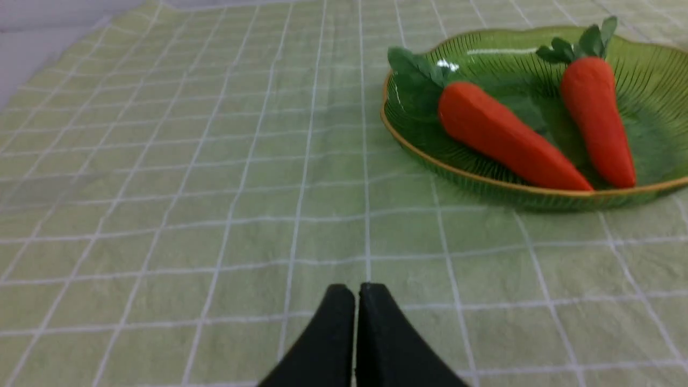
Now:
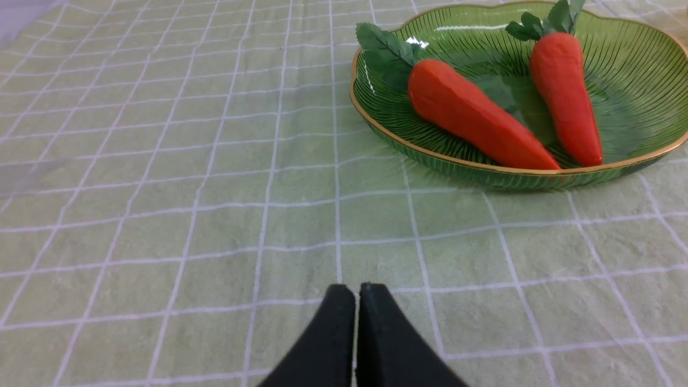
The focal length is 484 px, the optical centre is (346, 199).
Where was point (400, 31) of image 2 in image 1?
[430, 54]
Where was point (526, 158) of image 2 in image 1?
[557, 178]
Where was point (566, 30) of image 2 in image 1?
[597, 54]
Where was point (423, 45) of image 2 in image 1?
[453, 67]
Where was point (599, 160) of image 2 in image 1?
[632, 182]
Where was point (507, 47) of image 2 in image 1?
[537, 70]
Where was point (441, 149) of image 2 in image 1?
[471, 168]
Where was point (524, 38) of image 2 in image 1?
[555, 61]
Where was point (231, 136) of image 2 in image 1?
[263, 152]
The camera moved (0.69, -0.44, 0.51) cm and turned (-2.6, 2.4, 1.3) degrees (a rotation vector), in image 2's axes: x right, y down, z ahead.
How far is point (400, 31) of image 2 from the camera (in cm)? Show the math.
Same point in image 1: (430, 54)
Lens distortion: small
With the camera's turn undone = (430, 54) rotated by (2.6, -2.4, -1.3) degrees = (407, 29)
Shift in x = 407 − 400 = 7 px, too small to triangulate
Depth ≈ 41.9 cm
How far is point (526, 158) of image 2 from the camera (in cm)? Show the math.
Same point in image 1: (557, 178)
Lens distortion: small
With the camera's turn undone = (557, 178) rotated by (2.6, -2.4, -1.3) degrees = (533, 152)
Shift in x = 533 − 526 = 7 px, too small to triangulate
Depth ≈ 30.8 cm
